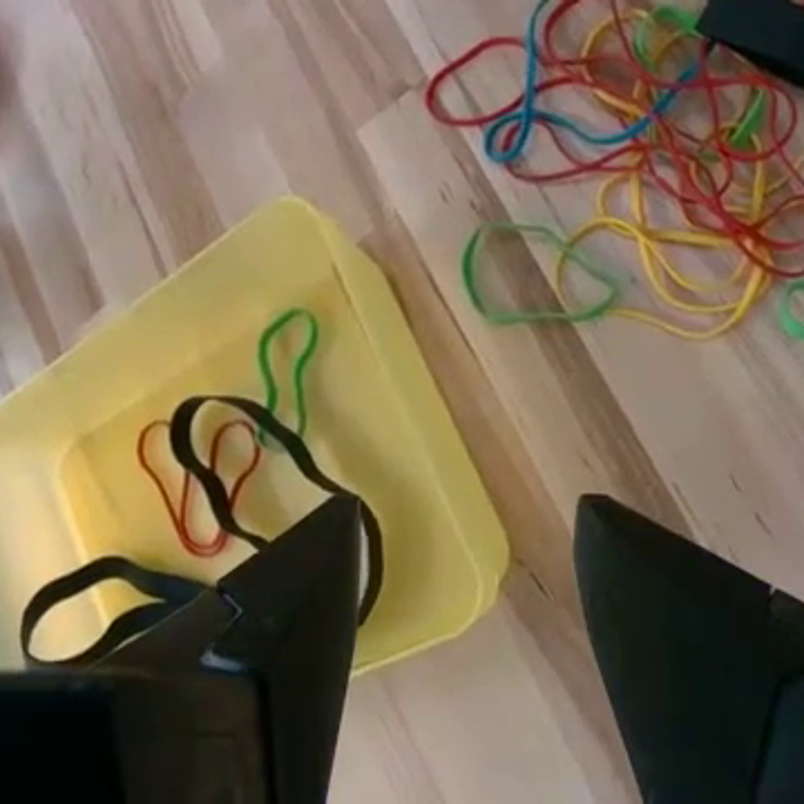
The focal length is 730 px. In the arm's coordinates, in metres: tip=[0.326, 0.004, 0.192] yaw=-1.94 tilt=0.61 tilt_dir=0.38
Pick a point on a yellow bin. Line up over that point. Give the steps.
Yellow bin: pixel (32, 483)
Going straight down, the gripper lands at: (658, 491)
Offset right in the picture ≈ -0.344 m
Offset up in the picture ≈ 0.001 m
Picture right, in the arm's axes = (cos(yaw), sin(yaw)) = (cos(-1.94), sin(-1.94)) = (-0.361, -0.933)
Picture up, in the arm's axes = (-sin(yaw), cos(yaw)) = (0.933, -0.361)
Move = offset right · picture right + offset up · picture up = -0.344 · (-0.361, -0.933) + 0.001 · (0.933, -0.361) = (0.125, 0.321) m
Target = tip + move = (0.326, 0.004) + (0.125, 0.321) = (0.451, 0.325) m
Distance to move = √(0.125² + 0.321²) = 0.344 m
Lined up already (within 0.02 m)? 0.344 ≥ 0.02, so no
